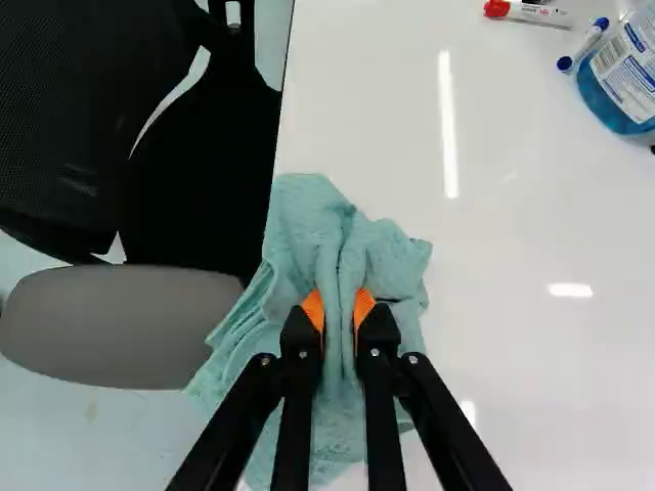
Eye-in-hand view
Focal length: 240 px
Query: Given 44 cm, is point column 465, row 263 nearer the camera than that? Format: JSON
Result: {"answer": true}
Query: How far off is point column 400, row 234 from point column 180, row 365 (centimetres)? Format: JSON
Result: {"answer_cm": 20}
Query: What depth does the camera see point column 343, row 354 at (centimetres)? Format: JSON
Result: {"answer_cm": 13}
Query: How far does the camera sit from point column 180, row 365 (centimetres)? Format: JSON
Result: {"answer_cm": 19}
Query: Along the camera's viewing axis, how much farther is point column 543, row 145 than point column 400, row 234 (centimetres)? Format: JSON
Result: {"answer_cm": 7}
